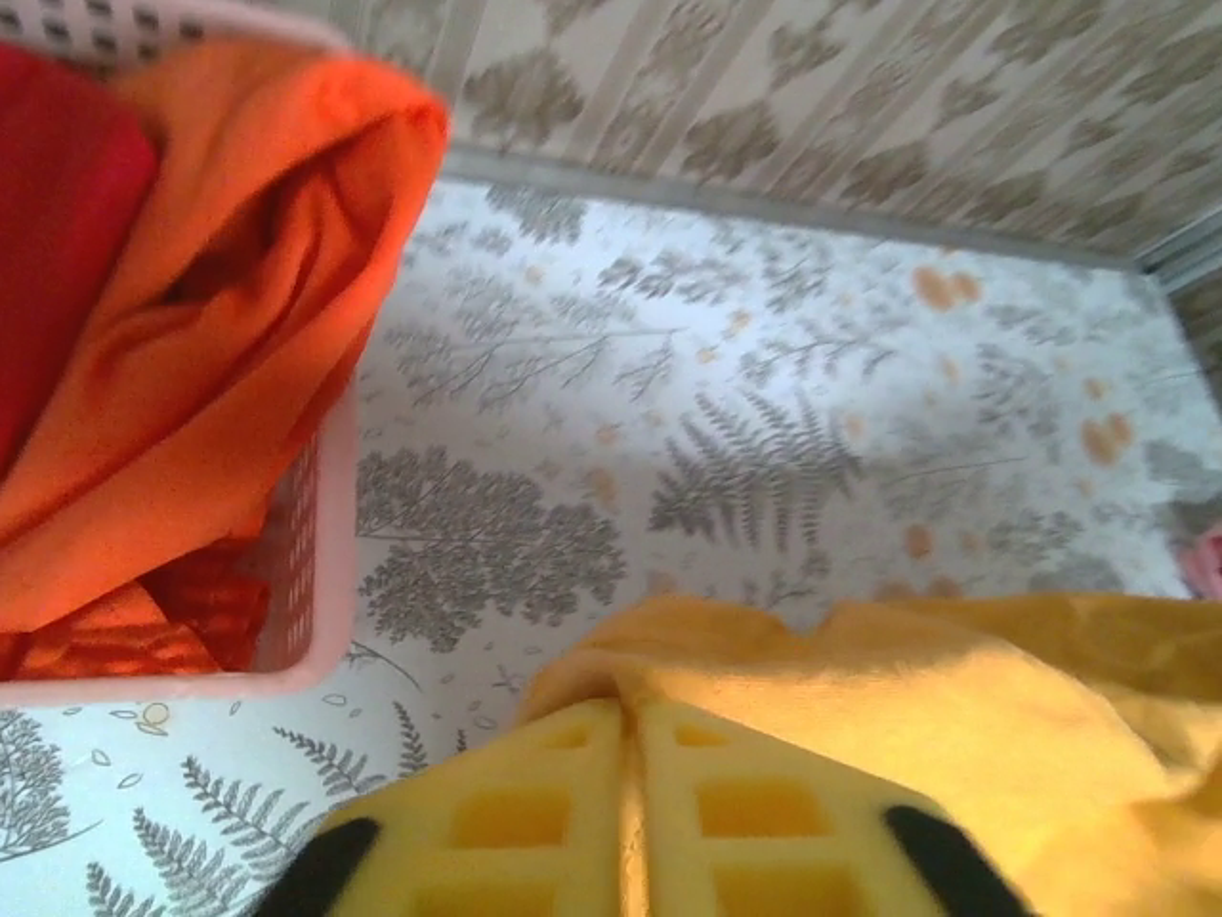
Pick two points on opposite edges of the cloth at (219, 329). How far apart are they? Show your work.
Real size ~ 19.1 cm
Endpoints: (128, 658), (297, 49)
Apparent size = sqrt((297 - 128)**2 + (658 - 49)**2) = 632 px
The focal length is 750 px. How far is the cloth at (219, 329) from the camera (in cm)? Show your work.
Depth = focal length * real size / apparent size = 750 * 19.1 / 632 = 22.7 cm
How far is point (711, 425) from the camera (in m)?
0.412
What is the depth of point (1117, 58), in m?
0.474
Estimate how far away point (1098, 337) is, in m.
0.636
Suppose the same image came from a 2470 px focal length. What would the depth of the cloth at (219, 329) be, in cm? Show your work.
Depth = focal length * real size / apparent size = 2470 * 19.1 / 632 = 74.6 cm
